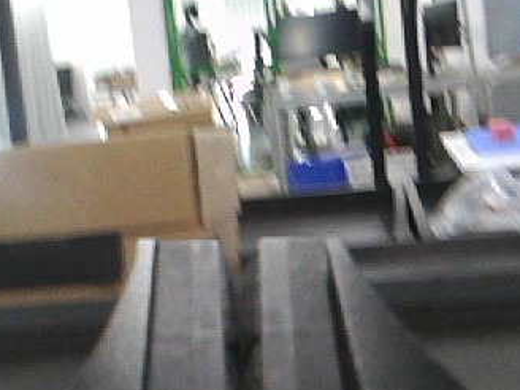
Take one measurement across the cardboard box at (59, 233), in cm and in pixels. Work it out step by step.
Actual span ≈ 21.3 cm
Edge pixels: (49, 146), (68, 301)
Span in pixels = √((68 - 49)² + (301 - 146)²) = 156 px
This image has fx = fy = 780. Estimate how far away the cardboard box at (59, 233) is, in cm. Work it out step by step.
Depth = focal length × actual span / span in pixels = 780 × 21.3 / 156 = 106.5 cm
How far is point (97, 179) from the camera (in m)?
1.06
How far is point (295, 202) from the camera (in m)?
1.80
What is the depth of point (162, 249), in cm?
10.5
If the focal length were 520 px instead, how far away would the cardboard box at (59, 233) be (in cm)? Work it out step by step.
Depth = focal length × actual span / span in pixels = 520 × 21.3 / 156 = 71.0 cm
